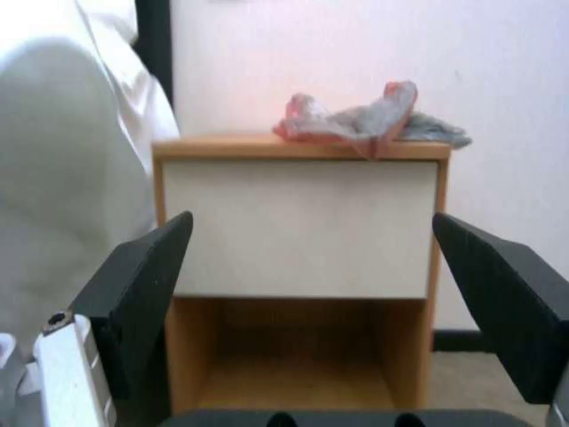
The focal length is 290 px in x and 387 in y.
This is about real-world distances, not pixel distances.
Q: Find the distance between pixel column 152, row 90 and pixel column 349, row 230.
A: Close to 43.7 cm.
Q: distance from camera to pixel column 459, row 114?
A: I'd say 67.0 cm.
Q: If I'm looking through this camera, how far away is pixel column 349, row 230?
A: 38.8 cm, roughly.
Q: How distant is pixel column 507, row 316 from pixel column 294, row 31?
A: Estimated: 66.5 cm.
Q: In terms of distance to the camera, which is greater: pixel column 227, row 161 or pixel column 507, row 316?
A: Probably pixel column 227, row 161.
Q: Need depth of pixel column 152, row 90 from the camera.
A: Close to 56.7 cm.
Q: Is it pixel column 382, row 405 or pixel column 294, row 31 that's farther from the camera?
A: I think pixel column 294, row 31.
